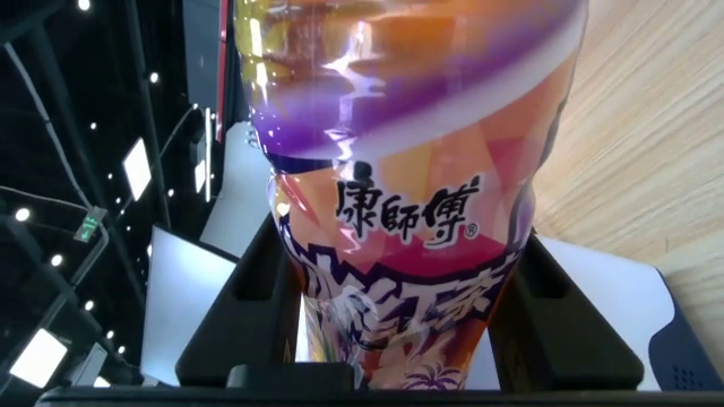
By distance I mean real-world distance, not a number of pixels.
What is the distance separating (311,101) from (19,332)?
150.13 inches

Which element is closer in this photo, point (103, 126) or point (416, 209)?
point (416, 209)

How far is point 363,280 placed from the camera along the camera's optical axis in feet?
0.246

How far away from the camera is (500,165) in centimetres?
6.5

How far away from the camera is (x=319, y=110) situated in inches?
2.38

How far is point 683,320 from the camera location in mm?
141

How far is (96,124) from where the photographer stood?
9.592 ft

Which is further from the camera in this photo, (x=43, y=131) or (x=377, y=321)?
(x=43, y=131)

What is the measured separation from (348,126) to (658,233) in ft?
0.600

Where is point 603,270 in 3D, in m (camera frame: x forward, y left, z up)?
(0.147, -0.097, -0.028)

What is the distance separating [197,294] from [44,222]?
2838mm

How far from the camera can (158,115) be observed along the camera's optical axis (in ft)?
11.615

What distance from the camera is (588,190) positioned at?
0.733 ft

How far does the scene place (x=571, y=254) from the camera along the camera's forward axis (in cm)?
14.8

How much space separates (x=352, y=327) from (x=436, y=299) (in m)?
0.021

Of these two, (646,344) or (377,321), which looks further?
(646,344)

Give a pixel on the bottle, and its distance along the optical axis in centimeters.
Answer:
(408,226), 6.8 centimeters

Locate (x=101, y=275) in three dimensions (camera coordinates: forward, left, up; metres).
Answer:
(3.325, 2.361, -0.685)
